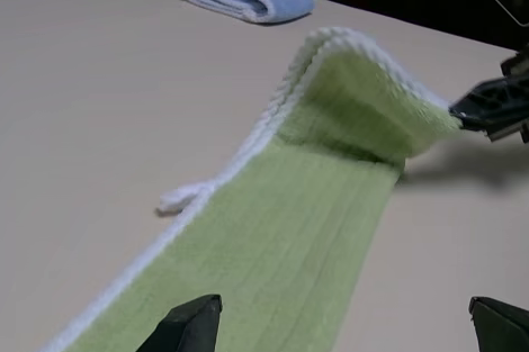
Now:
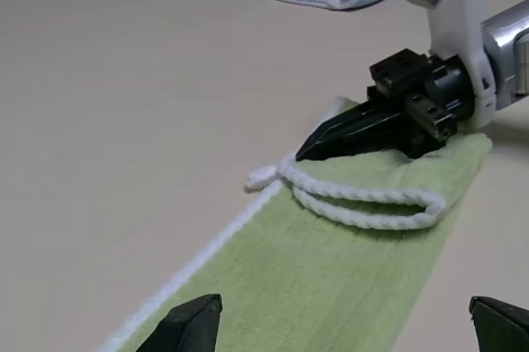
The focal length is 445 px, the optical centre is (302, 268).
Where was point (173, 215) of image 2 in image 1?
[75, 240]
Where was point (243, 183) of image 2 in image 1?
[155, 207]
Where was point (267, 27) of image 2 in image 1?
[181, 32]
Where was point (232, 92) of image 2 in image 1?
[143, 101]
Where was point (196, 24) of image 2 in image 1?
[102, 19]
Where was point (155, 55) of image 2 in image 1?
[53, 50]
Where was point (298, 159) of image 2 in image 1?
moved
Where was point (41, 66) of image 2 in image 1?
out of view
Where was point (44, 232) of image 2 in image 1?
out of view
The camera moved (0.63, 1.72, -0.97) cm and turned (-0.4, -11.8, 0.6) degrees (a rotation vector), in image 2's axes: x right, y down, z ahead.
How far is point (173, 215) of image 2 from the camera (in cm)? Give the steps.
Same point in image 1: (75, 240)
Lens distortion: small
With the camera's turn undone = (75, 240) rotated by (0.4, 11.8, -0.6) degrees = (181, 241)
Disparity in y = 241 − 215 = 26 px
Pixels from centre = 241 − 268 = -27 px
Depth = (focal length × move down − pixels from centre × move ahead) ÷ disparity = (445 × 1.72 − (-27) × (-0.97)) ÷ 26 = (765.4 − 26.19) ÷ 26 = 739.21 ÷ 26 = 28.4 cm
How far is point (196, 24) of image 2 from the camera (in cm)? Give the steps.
Same point in image 1: (102, 19)
Lens distortion: small
With the camera's turn undone = (102, 19) rotated by (0.4, 11.8, -0.6) degrees = (201, 33)
Disparity in y = 33 − 24 = 9 px, too small to triangulate
Depth by eye ≈ 56.6 cm
